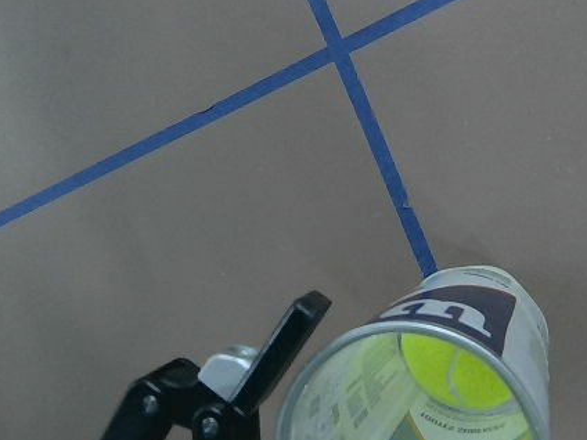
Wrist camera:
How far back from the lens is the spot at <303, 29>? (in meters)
Approx. 0.392 meters.
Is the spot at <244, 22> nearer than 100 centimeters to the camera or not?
Yes.
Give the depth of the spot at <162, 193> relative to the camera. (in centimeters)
Approx. 43.2 centimeters.
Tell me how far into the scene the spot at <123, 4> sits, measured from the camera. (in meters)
Approx. 0.431 meters.
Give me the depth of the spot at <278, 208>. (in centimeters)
Approx. 40.6 centimeters.
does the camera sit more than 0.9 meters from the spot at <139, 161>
No.
